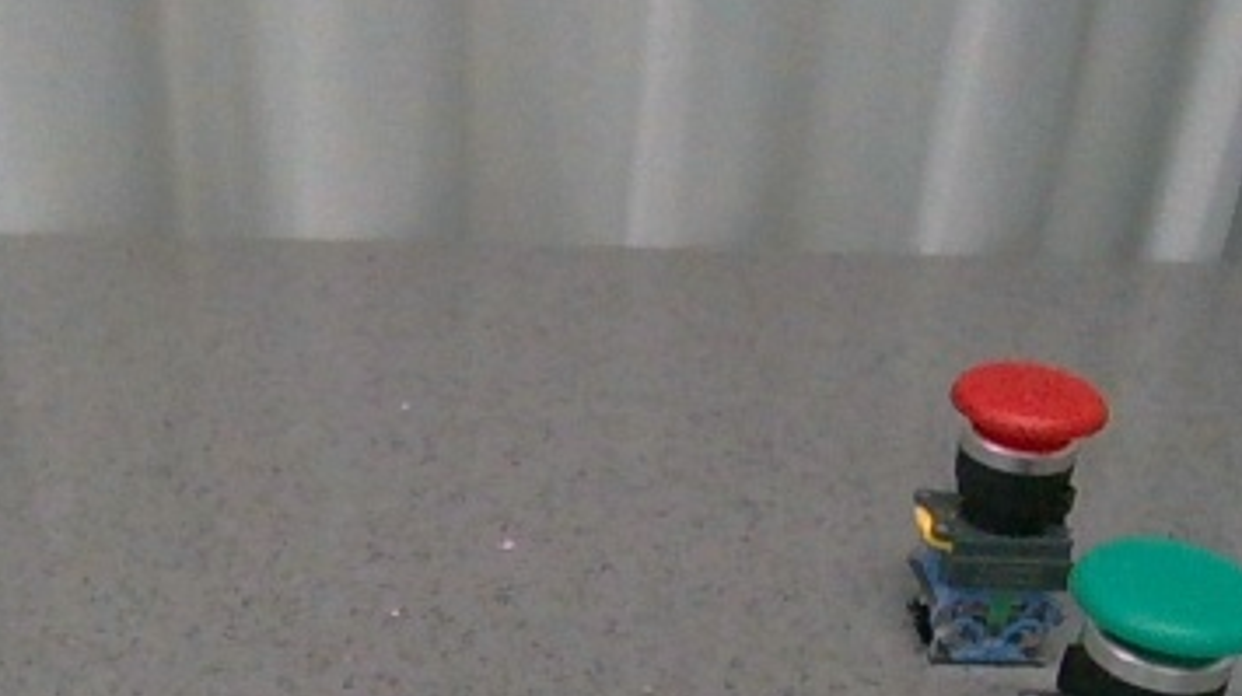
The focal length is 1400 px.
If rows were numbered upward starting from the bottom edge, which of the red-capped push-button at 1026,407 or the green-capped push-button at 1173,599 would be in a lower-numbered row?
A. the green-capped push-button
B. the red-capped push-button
A.
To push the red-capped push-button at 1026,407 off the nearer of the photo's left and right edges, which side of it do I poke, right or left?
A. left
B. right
A.
